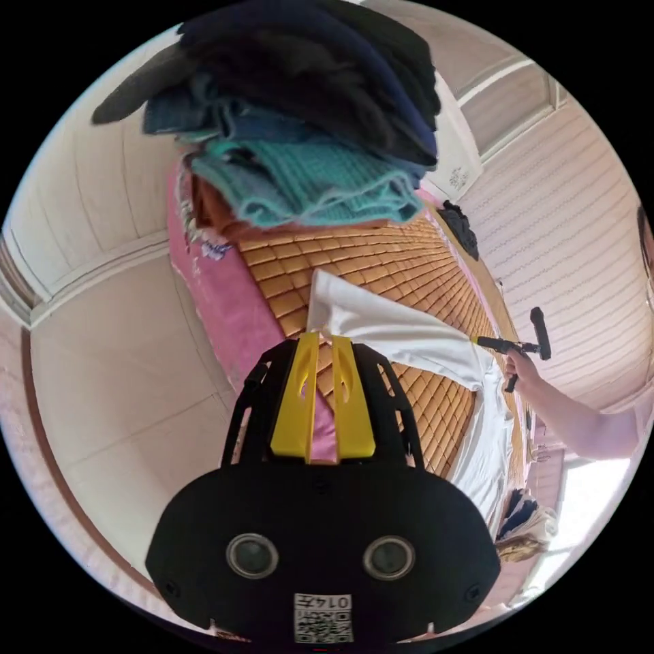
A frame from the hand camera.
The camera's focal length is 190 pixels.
viewer distance to point 326,281: 254mm
camera range to point 405,346: 285mm
depth of point 317,276: 250mm
estimated depth of point 372,314: 281mm
